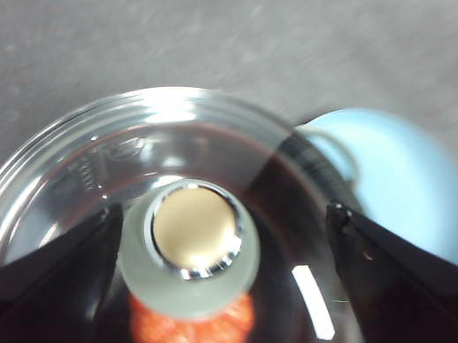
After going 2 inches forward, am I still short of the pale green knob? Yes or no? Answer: no
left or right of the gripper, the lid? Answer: left
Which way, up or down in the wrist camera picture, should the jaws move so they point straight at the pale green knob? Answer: down
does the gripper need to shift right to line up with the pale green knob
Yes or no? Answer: no
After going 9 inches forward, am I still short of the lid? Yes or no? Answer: no
